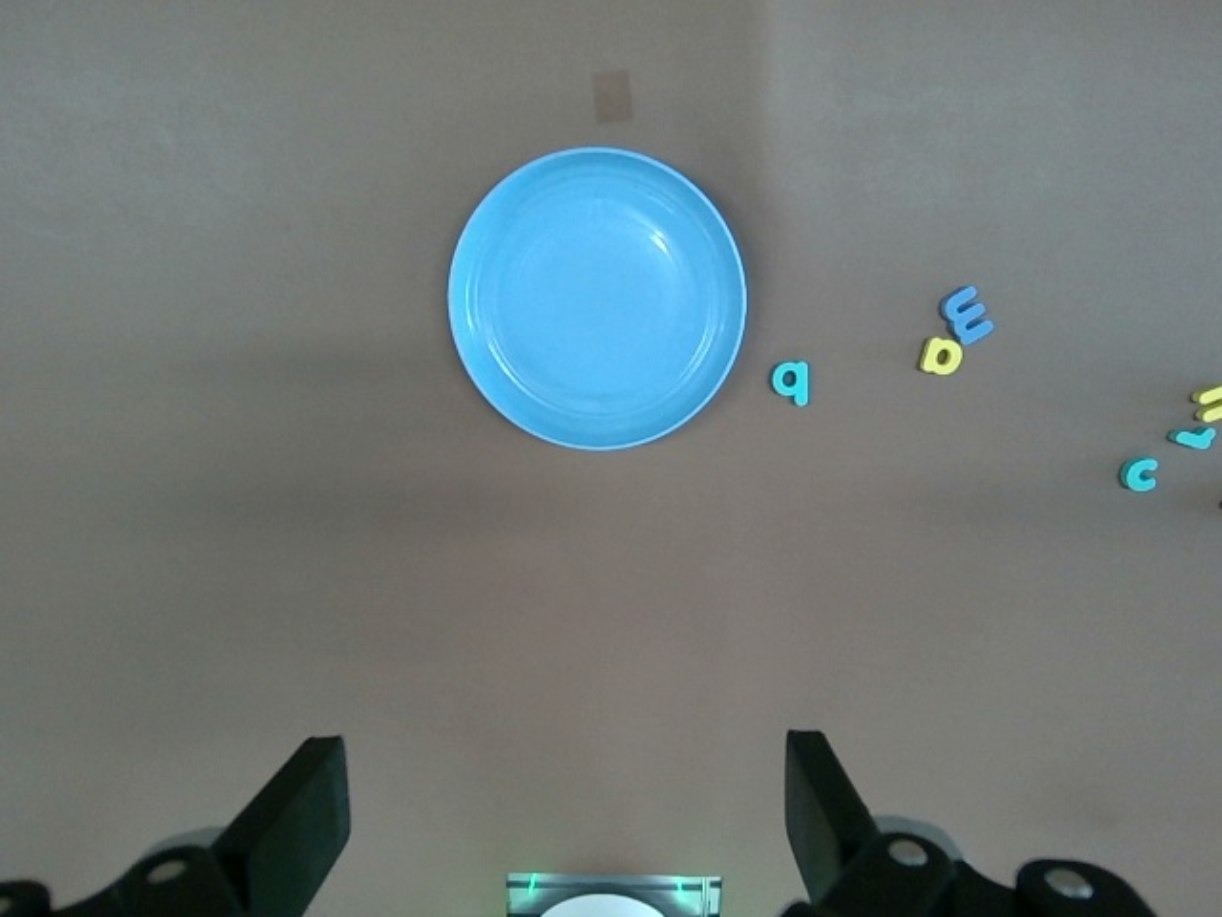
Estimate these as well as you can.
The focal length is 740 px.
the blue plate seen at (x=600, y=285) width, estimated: 196 mm
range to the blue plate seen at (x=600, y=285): 506 mm
